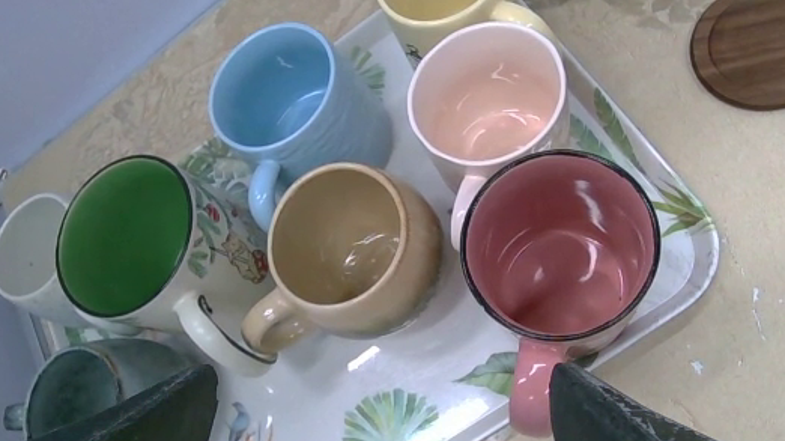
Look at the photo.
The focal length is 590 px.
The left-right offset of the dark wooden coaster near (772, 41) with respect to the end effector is 23.6 centimetres to the right.
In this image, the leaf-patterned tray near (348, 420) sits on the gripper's left.
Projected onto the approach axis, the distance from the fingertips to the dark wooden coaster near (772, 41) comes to 27.3 centimetres.
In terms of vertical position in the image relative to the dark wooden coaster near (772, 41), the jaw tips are further down.
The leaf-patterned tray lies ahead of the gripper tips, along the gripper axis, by 11.3 centimetres.
